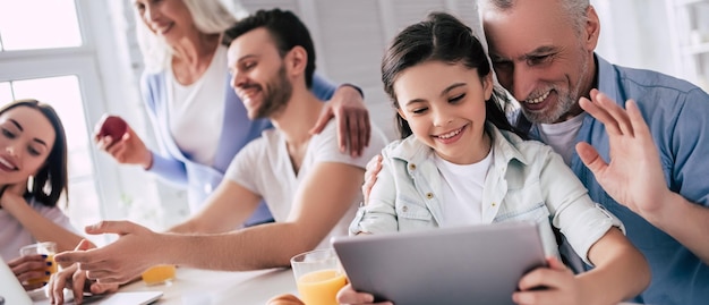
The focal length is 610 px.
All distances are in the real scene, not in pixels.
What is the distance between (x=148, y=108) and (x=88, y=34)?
0.36m

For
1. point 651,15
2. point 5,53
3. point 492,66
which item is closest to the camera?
point 492,66

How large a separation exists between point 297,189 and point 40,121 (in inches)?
34.0

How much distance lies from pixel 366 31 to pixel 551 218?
159cm

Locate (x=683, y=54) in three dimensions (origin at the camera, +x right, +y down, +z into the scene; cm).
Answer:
(193, -57, 359)

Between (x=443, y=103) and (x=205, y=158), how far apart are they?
5.15 ft

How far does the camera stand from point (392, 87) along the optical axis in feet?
3.92

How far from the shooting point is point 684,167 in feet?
3.91

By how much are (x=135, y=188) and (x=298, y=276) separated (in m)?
1.49

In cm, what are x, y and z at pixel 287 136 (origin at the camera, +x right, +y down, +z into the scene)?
(-24, -6, 218)

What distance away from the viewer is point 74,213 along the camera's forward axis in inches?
82.4

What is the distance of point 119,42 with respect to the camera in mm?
2459

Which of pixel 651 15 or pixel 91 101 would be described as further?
pixel 651 15

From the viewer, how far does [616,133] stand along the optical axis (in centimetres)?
104

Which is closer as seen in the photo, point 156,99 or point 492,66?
point 492,66

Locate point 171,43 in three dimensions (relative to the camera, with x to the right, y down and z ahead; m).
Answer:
(-0.72, -0.43, 2.42)

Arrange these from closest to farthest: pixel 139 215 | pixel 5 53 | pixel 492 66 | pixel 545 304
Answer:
pixel 545 304, pixel 492 66, pixel 5 53, pixel 139 215

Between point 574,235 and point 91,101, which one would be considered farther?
point 91,101

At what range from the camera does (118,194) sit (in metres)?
2.41

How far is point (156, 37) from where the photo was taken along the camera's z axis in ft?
7.98

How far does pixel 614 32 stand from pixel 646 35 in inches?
9.2

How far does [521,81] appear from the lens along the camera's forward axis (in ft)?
4.13

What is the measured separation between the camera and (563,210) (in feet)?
3.54
